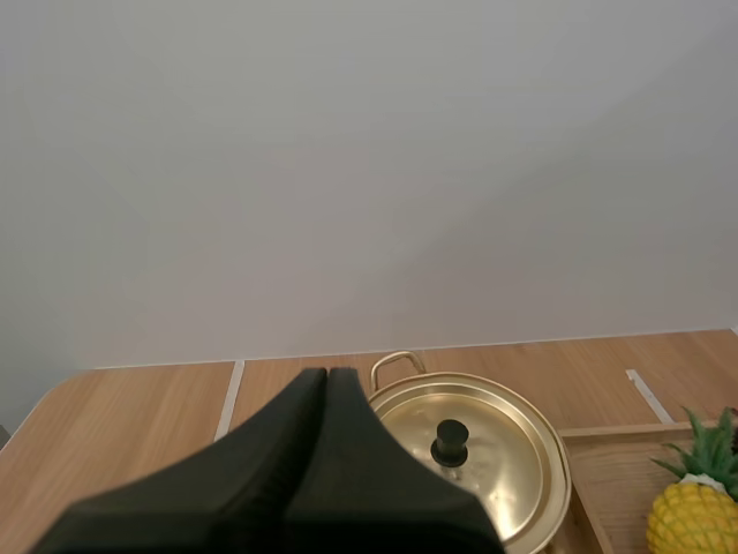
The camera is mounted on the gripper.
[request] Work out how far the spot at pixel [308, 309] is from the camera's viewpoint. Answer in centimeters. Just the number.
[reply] 50.6
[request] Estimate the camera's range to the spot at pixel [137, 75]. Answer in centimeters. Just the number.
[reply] 35.3
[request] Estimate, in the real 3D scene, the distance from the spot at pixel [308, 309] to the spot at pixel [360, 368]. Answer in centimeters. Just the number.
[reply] 9.0
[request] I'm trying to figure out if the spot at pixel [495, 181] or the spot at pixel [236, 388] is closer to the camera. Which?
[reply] spot at pixel [495, 181]
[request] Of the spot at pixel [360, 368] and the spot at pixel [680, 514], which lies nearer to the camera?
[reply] spot at pixel [680, 514]
